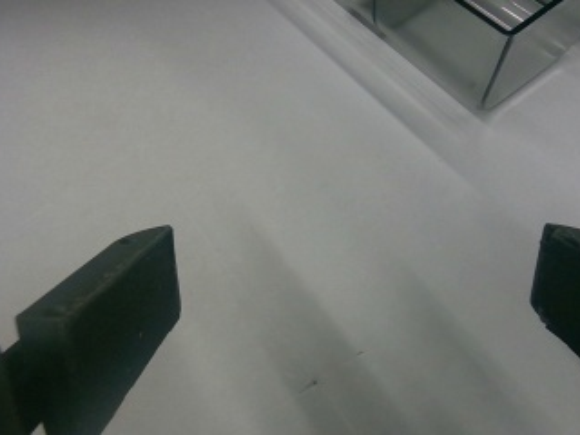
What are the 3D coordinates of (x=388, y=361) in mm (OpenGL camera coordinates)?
(32, -47, -125)

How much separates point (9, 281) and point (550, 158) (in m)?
0.214

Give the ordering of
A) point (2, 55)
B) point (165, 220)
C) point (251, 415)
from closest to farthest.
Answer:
point (251, 415), point (165, 220), point (2, 55)

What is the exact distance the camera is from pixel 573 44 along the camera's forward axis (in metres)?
0.156

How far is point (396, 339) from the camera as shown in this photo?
0.127 meters

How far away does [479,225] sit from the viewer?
13.7cm

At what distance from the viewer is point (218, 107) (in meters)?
0.178

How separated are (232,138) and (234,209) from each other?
33 mm

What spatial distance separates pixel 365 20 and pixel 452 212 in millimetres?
104

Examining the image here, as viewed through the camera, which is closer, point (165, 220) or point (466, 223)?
point (466, 223)

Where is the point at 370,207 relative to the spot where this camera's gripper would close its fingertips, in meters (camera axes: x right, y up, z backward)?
(0.013, 0.010, -0.036)

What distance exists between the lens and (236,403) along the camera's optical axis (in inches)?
5.07

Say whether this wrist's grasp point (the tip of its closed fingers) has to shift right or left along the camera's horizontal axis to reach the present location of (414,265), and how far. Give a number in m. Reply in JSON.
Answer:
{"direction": "right", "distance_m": 0.026}

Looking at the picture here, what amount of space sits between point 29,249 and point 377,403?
14.6 centimetres

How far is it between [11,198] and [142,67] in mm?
82

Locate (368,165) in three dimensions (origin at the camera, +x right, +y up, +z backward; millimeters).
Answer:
(31, 20, -154)

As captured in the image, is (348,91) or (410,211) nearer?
(410,211)

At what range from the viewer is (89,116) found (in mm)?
187

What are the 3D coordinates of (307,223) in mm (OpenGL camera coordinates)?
(7, -2, -149)

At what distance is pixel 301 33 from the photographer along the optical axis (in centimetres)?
18.7

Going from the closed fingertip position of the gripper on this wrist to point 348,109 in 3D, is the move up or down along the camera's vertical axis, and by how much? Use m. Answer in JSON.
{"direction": "up", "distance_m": 0.052}

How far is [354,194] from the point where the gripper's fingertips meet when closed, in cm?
4.2

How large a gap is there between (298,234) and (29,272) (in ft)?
0.348

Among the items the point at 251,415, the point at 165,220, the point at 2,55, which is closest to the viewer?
the point at 251,415

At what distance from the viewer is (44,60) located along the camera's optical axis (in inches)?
8.17

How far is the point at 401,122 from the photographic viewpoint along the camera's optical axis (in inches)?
6.27

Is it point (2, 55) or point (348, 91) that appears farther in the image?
point (2, 55)
